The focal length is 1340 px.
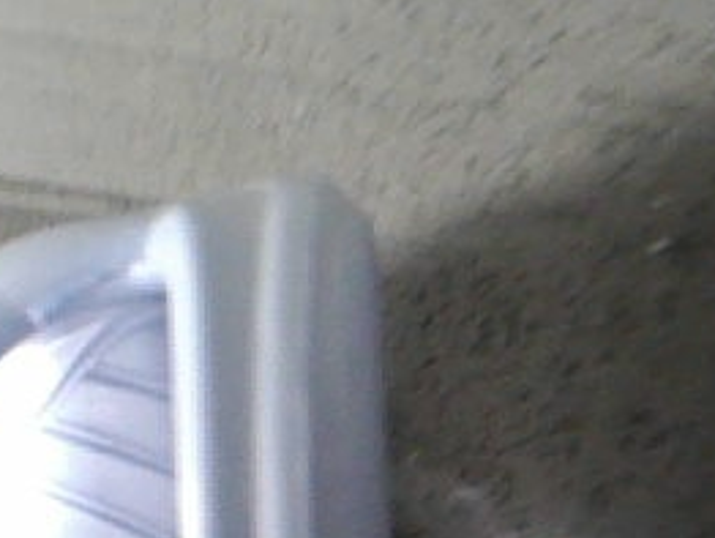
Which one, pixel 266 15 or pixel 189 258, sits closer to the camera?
pixel 189 258

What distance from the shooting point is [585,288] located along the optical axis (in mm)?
248

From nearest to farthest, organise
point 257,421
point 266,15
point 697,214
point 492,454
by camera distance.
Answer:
point 257,421
point 697,214
point 492,454
point 266,15

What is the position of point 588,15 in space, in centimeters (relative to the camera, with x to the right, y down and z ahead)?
(4.3, -4.8, 25.6)

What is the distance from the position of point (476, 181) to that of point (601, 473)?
0.07 meters

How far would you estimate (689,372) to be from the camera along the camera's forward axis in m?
0.22

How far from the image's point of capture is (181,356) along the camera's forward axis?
0.321 feet

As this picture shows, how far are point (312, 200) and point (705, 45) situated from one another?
14.0 cm

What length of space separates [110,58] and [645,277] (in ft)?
1.13

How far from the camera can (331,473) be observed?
0.09 metres

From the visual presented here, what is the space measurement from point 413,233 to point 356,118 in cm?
4.5

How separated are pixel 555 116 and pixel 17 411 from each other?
132 millimetres

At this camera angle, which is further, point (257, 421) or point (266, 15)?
point (266, 15)

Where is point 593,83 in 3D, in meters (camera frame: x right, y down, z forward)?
(0.043, -0.034, 0.253)

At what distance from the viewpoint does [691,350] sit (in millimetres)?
222

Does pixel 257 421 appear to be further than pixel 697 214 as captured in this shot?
No

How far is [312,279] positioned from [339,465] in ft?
0.05

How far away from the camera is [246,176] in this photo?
0.40 meters

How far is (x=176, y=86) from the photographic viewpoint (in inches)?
18.09

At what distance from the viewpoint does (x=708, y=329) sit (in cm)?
22.0

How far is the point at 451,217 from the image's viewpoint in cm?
29.1

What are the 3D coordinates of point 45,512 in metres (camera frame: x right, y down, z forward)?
(-0.040, 0.031, 0.170)

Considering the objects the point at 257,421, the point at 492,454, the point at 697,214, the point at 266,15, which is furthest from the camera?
the point at 266,15
